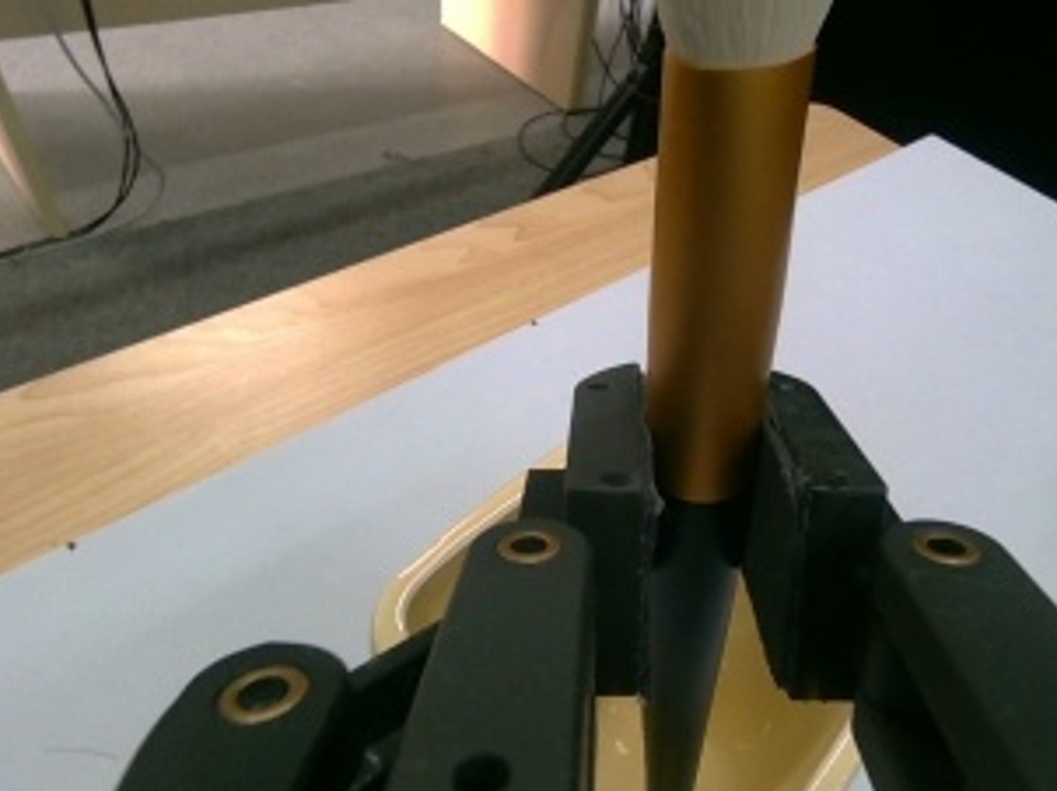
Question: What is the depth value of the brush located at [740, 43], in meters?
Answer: 0.07 meters

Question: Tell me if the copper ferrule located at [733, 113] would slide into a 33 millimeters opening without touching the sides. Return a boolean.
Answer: true

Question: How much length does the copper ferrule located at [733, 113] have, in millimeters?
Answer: 48 millimeters

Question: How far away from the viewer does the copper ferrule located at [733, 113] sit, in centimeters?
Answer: 7 centimeters

